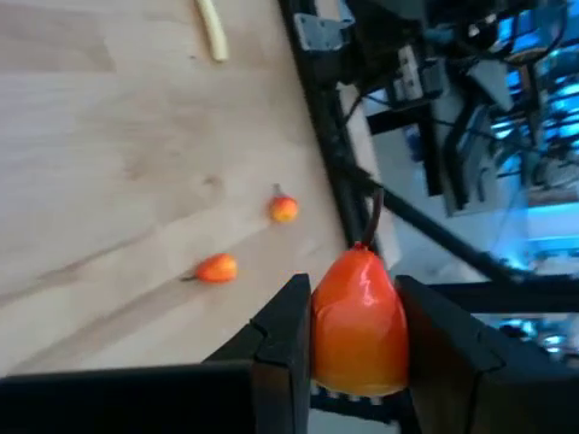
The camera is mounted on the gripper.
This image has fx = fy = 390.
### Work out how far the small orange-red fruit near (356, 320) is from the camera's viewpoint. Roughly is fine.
88 millimeters.

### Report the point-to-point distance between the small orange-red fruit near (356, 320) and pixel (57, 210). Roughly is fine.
284 millimeters.

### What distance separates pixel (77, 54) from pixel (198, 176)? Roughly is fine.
143 millimeters.

